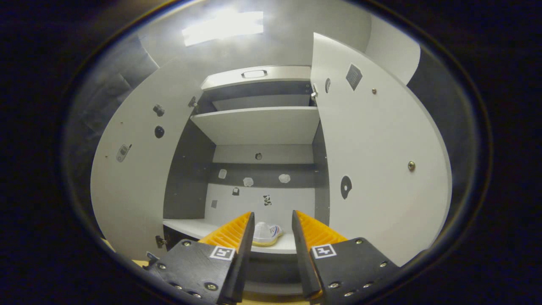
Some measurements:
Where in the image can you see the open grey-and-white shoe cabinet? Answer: (262, 127)
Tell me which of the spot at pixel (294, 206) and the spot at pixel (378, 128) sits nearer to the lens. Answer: the spot at pixel (378, 128)
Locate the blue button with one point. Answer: not visible
